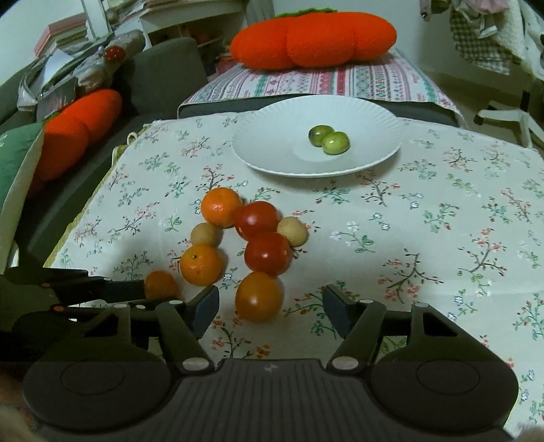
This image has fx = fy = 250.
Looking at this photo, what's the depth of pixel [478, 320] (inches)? 5.5
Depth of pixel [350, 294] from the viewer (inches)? 7.2
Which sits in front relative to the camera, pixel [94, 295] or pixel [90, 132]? pixel [94, 295]
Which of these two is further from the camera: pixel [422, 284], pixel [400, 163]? pixel [400, 163]
